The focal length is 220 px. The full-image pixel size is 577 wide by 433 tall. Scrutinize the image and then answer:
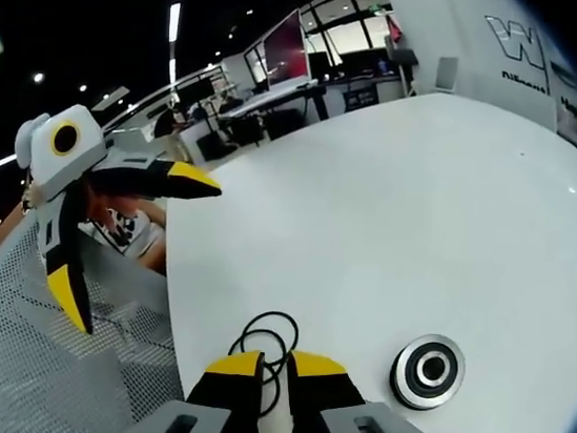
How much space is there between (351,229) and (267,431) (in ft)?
0.59

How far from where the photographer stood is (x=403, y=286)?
0.14m

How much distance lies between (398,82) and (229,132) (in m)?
2.65

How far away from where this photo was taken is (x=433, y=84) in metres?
1.53

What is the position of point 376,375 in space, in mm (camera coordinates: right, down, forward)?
(54, 91, 98)

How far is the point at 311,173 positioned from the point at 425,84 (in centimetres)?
225.9

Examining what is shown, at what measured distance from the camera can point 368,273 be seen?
0.16 meters

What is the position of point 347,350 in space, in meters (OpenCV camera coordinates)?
(0.039, 0.083, 0.118)

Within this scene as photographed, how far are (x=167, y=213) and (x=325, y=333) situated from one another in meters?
0.37

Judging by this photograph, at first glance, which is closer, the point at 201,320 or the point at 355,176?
the point at 201,320

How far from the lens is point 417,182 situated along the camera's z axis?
0.783 ft

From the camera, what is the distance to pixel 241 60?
165.00 inches

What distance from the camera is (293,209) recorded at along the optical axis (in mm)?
262

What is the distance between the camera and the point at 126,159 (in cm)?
15.8

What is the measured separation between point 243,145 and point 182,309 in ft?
11.29

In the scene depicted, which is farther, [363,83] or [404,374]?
[363,83]

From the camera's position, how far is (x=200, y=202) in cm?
37.0

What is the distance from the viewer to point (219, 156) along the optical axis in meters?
3.40

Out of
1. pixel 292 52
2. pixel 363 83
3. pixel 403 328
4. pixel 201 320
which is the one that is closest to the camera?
pixel 403 328

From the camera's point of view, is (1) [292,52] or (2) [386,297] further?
(1) [292,52]

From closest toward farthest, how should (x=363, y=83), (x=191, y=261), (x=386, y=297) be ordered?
(x=386, y=297) → (x=191, y=261) → (x=363, y=83)

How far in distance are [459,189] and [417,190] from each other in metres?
0.06

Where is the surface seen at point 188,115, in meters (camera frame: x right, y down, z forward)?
(-1.564, -1.689, 3.072)
